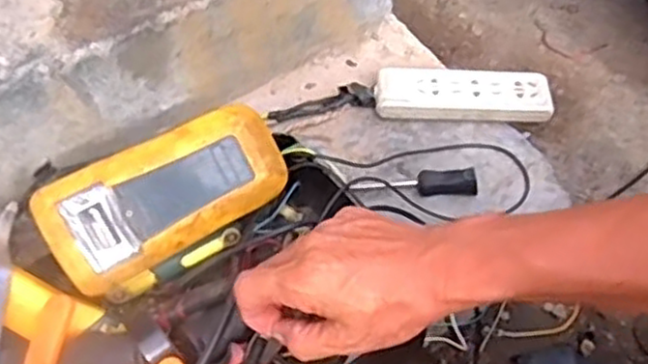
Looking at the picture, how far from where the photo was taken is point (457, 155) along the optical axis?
27.65 inches

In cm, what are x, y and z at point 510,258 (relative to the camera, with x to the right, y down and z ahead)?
(10.8, 4.4, 40.2)

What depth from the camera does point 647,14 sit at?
1185mm

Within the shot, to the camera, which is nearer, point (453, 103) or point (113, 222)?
point (113, 222)

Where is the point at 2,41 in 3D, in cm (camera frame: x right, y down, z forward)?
(-26.1, -11.7, 63.5)

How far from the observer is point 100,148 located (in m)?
0.701

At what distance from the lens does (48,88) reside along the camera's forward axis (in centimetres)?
62.6

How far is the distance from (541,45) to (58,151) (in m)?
0.772

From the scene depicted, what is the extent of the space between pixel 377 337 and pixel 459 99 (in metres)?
0.350

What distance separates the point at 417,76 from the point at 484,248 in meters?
0.351

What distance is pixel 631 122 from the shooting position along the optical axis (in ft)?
3.415

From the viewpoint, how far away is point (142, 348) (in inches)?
19.62

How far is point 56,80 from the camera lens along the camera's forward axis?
0.625 metres

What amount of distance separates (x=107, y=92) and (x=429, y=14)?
0.674 meters

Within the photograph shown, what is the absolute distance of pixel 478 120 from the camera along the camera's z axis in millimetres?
726

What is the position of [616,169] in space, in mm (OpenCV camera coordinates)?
(427, -18, 997)

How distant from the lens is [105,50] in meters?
0.637

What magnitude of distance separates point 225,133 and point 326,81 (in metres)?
0.229

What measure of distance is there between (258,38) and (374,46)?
149mm
